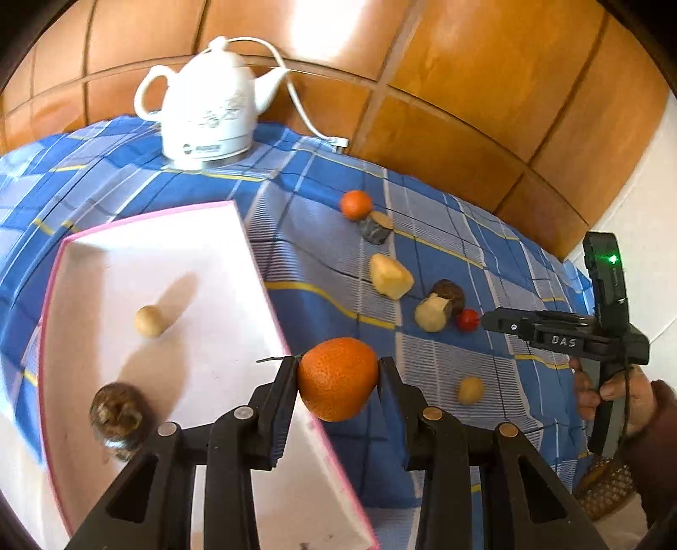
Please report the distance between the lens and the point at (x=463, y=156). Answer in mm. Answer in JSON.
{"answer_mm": 450}
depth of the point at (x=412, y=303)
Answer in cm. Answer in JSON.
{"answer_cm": 26.3}
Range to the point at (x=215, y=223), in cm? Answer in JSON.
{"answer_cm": 22.5}
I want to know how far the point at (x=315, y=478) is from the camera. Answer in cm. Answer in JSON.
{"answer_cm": 13.5}
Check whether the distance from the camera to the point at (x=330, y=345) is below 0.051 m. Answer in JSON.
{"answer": false}
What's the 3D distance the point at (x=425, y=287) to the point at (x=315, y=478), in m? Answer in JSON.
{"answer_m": 0.228}
